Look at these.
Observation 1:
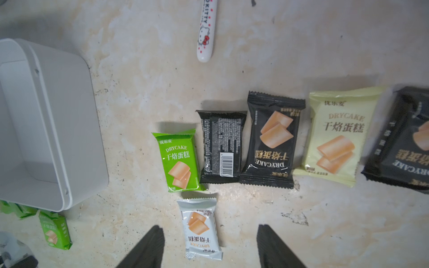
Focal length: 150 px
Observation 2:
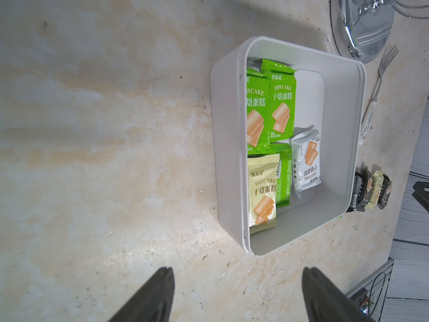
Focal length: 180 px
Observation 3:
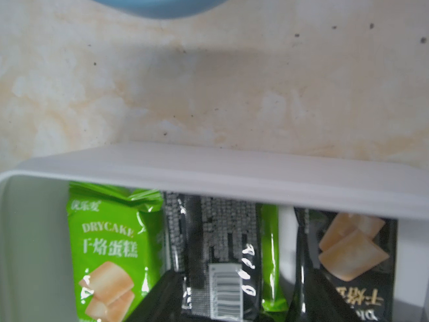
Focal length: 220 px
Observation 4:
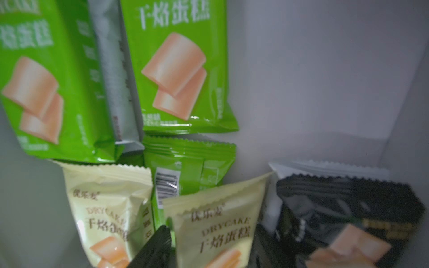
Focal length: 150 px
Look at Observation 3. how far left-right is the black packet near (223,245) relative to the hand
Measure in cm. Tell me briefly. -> Approximately 1.0 cm to the left.
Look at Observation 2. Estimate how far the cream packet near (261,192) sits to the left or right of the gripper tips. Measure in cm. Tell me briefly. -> Looks like 3.4 cm to the right.
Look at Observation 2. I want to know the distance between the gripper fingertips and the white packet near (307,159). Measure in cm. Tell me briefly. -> My estimate: 19.2 cm.
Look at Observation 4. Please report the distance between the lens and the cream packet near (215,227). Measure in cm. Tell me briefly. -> Close to 7.3 cm.
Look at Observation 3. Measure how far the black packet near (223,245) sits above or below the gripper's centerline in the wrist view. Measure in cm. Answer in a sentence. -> I'd say 0.7 cm up.
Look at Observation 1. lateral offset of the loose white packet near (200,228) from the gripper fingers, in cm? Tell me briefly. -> 1.5 cm to the left, approximately.
